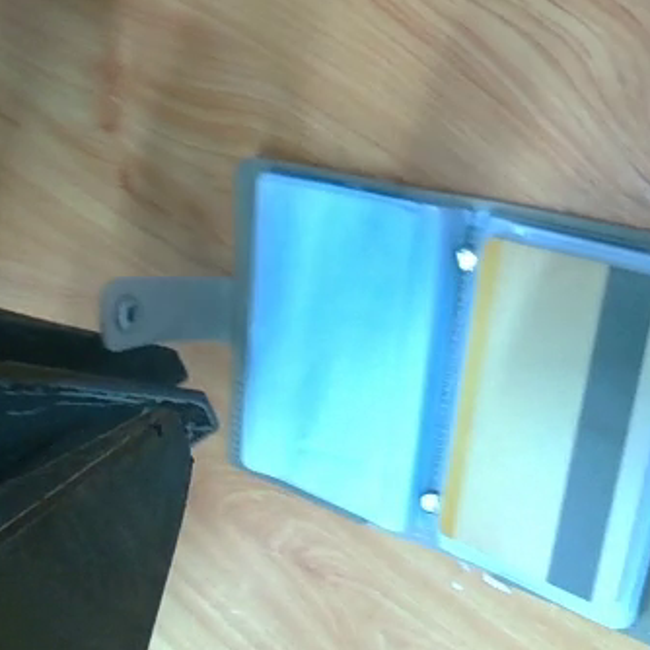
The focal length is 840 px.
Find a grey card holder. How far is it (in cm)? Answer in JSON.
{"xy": [485, 343], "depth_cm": 22.0}
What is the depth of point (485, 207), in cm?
22.3
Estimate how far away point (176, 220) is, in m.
0.284
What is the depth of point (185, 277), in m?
0.266
